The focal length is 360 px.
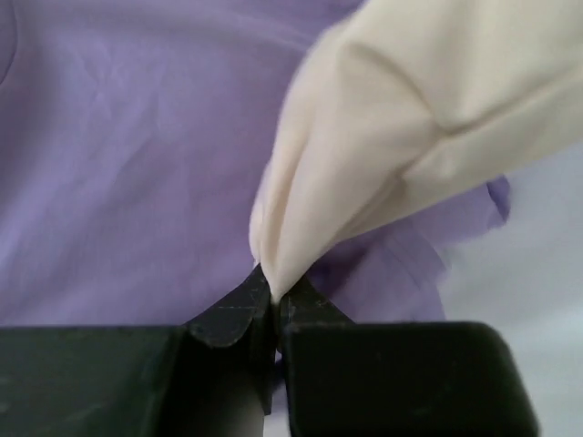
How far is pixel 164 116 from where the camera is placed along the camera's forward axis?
20.0 cm

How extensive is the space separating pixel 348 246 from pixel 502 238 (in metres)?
0.258

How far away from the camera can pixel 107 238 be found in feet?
0.551

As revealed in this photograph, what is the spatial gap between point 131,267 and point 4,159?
75mm

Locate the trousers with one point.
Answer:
[383,155]

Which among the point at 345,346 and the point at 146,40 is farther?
the point at 146,40

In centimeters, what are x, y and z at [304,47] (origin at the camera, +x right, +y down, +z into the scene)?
(0.8, -14.1, 28.4)

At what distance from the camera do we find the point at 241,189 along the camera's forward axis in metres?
0.206

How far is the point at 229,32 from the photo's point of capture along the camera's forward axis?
0.806 feet

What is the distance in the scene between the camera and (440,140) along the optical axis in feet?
0.541

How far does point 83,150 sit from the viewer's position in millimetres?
177

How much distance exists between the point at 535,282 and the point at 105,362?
0.434m

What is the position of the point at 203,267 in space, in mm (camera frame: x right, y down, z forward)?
(-47, 22, 184)

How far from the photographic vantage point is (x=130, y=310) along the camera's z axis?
16.4 centimetres

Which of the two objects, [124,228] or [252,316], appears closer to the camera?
[252,316]

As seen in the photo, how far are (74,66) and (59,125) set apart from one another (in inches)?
1.38

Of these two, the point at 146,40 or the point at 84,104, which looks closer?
the point at 84,104

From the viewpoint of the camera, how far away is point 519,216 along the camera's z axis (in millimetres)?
371
